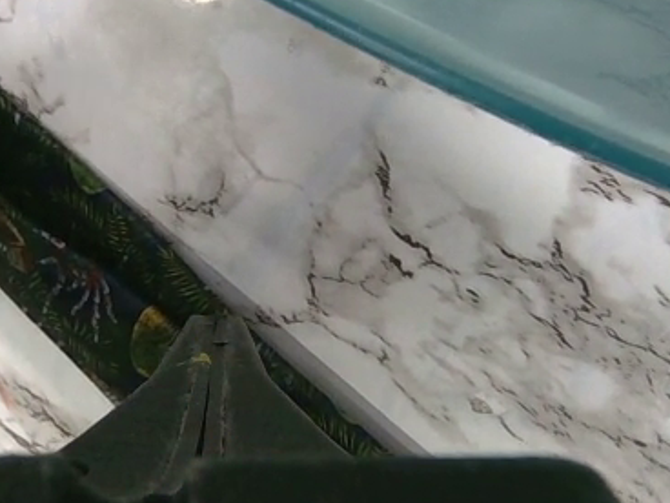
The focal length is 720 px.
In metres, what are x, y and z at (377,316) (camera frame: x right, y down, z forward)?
(0.009, 0.015, 0.171)

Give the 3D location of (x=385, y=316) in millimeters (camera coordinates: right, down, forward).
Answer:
(11, 15, 170)

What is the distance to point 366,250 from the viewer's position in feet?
0.54

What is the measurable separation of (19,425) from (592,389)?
18.5 cm

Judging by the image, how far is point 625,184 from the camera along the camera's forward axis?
0.14 m

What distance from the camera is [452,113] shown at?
148 mm

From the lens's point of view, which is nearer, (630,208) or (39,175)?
(630,208)

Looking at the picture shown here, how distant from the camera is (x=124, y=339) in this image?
0.623 ft

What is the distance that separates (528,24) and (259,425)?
9.2 cm

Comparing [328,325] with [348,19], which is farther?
[328,325]

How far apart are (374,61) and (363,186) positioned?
0.03 m

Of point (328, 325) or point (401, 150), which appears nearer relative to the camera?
point (401, 150)

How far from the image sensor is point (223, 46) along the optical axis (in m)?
0.16

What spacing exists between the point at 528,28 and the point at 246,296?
9.1 centimetres

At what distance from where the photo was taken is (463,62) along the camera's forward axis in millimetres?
144

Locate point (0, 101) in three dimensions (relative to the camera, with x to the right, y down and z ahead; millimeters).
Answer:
(-92, -42, 187)

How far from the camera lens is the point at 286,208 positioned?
0.556 ft

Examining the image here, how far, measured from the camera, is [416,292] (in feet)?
0.54

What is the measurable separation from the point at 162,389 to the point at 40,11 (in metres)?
0.12

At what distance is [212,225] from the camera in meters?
0.18

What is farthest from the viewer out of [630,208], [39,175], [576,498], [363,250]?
[39,175]

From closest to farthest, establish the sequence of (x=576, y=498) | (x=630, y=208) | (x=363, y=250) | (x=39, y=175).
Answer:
(x=576, y=498) < (x=630, y=208) < (x=363, y=250) < (x=39, y=175)

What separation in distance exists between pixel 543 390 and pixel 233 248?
0.258 feet
